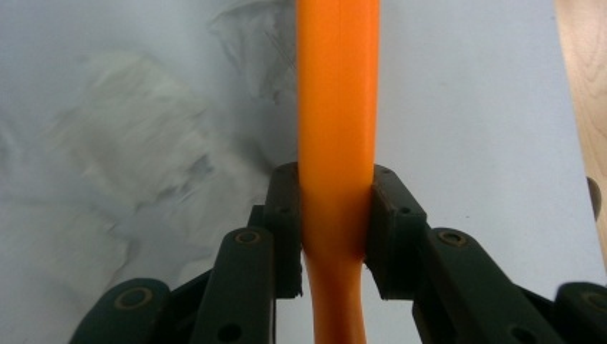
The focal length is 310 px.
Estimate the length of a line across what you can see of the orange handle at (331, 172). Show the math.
True size: about 2.0 cm
Opposite edges: (299, 172), (371, 172)
Apparent size = 371 - 299 = 72 px
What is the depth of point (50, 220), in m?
0.12
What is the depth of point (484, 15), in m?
0.17
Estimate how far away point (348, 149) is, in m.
0.09
